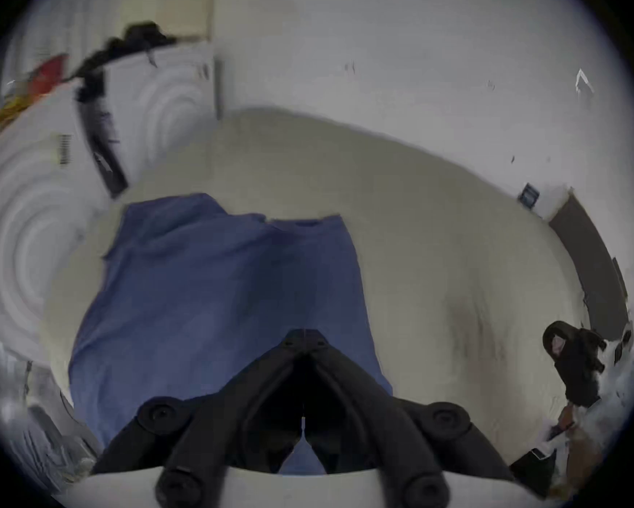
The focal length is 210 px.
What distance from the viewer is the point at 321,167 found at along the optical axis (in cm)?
46.9

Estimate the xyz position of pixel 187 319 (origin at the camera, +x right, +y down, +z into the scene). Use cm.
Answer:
(-16.3, 8.5, 21.9)

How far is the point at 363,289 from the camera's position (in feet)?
1.00

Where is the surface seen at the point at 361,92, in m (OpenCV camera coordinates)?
(0.207, -0.703, 0.707)

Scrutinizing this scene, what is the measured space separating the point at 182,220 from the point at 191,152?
0.935 ft

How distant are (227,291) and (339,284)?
154 millimetres

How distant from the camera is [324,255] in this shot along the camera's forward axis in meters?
0.31

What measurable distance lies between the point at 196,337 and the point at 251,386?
20.1 centimetres

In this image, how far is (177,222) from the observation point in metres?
0.28

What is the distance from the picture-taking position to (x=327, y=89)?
0.72 metres

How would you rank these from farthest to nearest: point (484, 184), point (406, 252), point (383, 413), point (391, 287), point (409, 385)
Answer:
1. point (484, 184)
2. point (406, 252)
3. point (391, 287)
4. point (409, 385)
5. point (383, 413)

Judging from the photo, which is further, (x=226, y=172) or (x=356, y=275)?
(x=226, y=172)

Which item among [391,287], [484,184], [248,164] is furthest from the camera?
[484,184]

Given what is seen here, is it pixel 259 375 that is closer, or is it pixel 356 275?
pixel 259 375

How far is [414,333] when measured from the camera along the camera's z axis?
0.909 feet

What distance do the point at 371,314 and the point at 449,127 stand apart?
0.97m

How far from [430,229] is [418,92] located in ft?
2.31

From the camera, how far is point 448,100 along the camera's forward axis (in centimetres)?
62.3

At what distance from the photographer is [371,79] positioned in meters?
0.65

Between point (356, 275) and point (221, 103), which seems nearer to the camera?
point (356, 275)

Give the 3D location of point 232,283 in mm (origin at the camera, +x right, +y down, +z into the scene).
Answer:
(-112, 40, 257)

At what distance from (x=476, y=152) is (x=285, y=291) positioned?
3.717 feet

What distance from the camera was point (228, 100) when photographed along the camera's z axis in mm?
806
